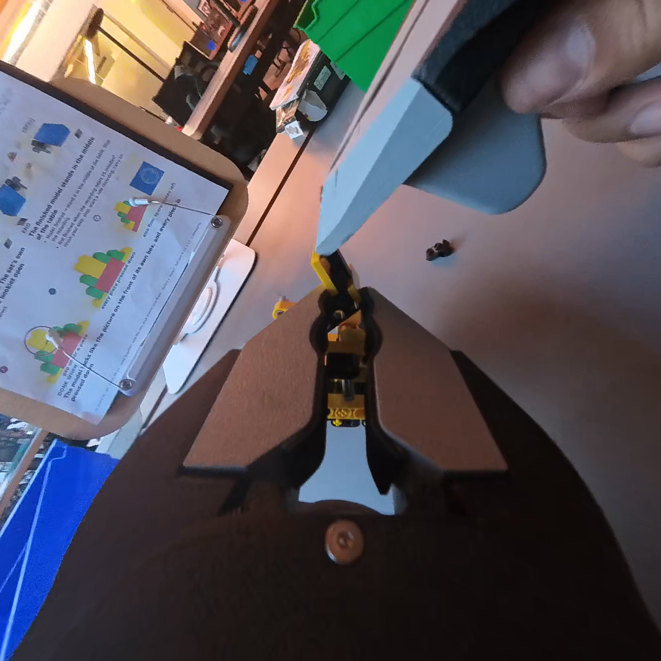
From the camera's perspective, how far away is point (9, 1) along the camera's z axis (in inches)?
179.62

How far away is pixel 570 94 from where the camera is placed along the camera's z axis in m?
0.075

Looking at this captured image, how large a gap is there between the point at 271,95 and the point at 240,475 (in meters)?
2.550

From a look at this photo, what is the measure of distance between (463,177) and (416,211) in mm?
151

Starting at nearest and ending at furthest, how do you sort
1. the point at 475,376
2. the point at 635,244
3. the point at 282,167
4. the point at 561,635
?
the point at 561,635, the point at 475,376, the point at 635,244, the point at 282,167

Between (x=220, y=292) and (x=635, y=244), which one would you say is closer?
(x=635, y=244)

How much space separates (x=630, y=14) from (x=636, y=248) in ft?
0.332

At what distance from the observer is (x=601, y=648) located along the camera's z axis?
1.57 inches

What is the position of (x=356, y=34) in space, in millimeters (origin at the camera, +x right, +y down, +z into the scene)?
(28, -306, 316)

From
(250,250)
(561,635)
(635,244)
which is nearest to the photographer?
(561,635)

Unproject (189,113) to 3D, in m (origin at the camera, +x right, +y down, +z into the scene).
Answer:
(-0.945, -1.473, 2.166)

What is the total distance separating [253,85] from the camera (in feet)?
5.326

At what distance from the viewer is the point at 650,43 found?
2.49 inches

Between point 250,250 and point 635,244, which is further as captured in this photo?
point 250,250

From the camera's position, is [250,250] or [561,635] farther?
[250,250]

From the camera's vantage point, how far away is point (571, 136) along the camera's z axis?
16.8 cm

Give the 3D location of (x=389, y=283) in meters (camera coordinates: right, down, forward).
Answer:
(0.044, -0.036, 0.231)

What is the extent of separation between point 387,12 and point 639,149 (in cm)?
30.3

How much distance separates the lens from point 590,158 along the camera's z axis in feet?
0.512

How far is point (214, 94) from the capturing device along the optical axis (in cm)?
142.8

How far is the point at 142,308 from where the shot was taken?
13.75 inches

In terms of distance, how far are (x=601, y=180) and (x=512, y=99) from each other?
0.372 feet

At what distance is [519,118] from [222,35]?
21.387 ft
